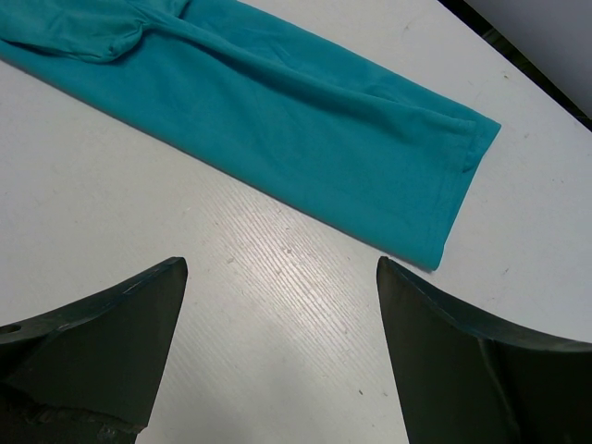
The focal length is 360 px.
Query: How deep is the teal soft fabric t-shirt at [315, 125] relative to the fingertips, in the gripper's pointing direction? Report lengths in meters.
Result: 0.247 meters
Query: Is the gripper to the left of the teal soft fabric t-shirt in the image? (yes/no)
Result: yes
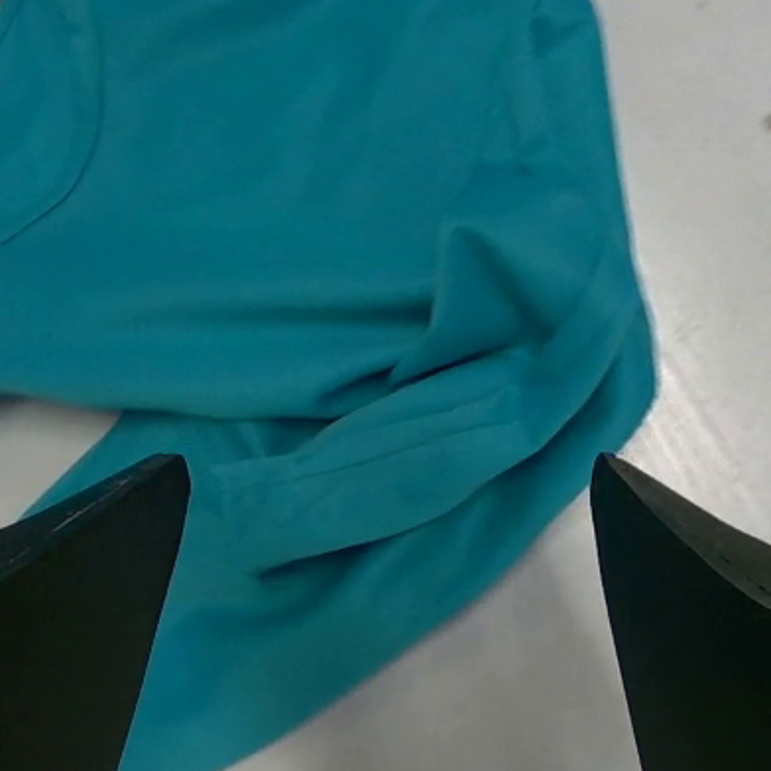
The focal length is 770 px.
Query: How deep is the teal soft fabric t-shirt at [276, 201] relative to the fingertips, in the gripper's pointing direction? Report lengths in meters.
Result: 0.181 meters
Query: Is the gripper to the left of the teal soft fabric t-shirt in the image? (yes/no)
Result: no
